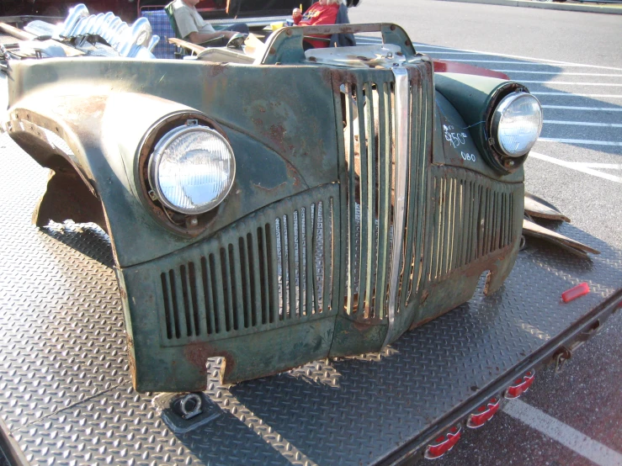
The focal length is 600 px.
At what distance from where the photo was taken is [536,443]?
259cm

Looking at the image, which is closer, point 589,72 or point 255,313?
point 255,313

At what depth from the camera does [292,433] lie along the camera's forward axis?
177cm

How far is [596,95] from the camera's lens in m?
8.53

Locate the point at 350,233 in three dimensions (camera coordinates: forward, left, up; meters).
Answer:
(1.98, -0.13, 0.00)

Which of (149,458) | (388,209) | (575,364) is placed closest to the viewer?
(149,458)

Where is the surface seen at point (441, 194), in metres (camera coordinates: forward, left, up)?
(2.19, -0.48, 0.14)

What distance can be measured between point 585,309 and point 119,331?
72.8 inches

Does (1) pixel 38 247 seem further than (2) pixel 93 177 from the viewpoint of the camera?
Yes

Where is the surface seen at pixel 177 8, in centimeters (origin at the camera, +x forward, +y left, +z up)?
(453, 102, 170)

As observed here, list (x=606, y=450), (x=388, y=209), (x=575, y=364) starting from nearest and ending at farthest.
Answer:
(x=388, y=209), (x=606, y=450), (x=575, y=364)

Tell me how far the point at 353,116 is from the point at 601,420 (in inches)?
73.5

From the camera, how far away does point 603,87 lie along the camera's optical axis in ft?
29.7

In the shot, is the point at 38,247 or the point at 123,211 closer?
the point at 123,211

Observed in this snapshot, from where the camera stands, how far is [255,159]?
6.04 ft

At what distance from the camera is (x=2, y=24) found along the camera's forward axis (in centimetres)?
430

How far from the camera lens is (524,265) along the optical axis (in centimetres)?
280

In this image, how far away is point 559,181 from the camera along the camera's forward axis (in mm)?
5371

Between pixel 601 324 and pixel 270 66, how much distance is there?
174 cm

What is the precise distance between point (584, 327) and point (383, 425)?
1.08m

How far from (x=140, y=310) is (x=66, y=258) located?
3.91 ft

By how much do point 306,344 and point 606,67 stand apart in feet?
34.0

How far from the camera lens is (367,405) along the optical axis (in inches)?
74.6
